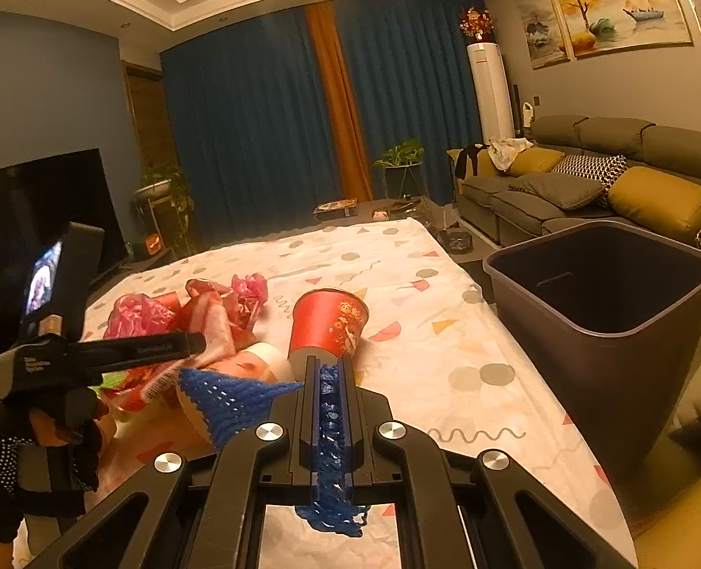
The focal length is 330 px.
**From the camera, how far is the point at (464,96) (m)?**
The depth is 2.992 m.

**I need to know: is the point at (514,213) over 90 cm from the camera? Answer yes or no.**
Yes

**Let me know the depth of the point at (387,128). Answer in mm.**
Its depth is about 3144 mm.

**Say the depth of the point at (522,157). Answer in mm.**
About 2200 mm.

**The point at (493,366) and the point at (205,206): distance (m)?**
Just about 3.667 m.

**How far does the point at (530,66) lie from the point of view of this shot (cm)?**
230.0 cm from the camera.

